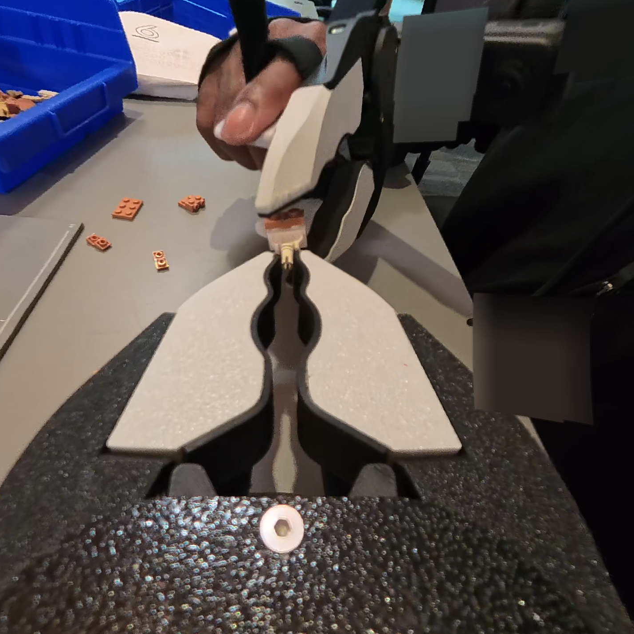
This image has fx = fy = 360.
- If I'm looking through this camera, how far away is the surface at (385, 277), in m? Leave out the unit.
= 0.279
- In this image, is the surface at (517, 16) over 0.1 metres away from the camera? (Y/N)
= Y
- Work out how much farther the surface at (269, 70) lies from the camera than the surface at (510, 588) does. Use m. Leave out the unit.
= 0.093
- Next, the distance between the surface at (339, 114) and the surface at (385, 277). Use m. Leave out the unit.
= 0.149
